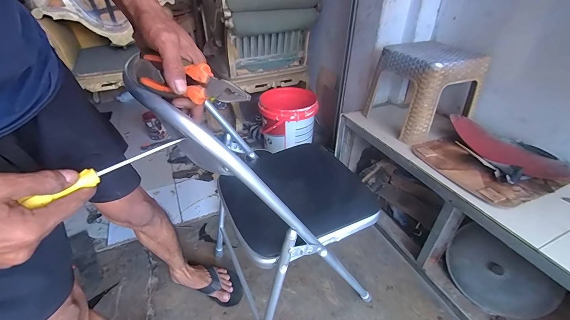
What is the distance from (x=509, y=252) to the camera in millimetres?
792

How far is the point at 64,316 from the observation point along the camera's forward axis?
425mm

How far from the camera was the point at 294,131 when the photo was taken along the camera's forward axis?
135.1cm

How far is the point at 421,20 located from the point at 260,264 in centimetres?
115.7

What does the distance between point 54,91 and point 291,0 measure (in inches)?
52.04

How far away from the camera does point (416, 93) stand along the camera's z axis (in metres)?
0.92

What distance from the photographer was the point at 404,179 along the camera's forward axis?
1.15 metres

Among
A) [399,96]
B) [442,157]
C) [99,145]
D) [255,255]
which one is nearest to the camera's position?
[99,145]

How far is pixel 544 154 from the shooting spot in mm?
905

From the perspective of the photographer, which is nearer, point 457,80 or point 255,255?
point 255,255

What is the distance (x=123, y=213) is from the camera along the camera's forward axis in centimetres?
57.7

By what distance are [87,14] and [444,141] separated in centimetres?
193.2

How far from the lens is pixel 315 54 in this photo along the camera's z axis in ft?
5.64

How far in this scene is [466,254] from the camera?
0.89 meters

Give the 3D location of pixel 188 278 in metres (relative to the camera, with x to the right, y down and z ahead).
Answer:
(-0.319, 0.390, 0.876)

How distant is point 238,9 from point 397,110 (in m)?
0.94

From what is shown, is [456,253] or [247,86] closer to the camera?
[456,253]

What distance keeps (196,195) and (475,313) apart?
1.19 metres

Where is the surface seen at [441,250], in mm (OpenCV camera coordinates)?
(570, 329, 968)

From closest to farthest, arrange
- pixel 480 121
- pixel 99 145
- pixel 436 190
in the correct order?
pixel 99 145, pixel 436 190, pixel 480 121

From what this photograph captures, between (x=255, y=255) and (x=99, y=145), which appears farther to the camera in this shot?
(x=255, y=255)

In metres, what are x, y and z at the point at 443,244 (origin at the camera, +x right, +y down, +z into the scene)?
(0.571, 0.306, 0.958)

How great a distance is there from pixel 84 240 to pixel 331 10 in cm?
157.0
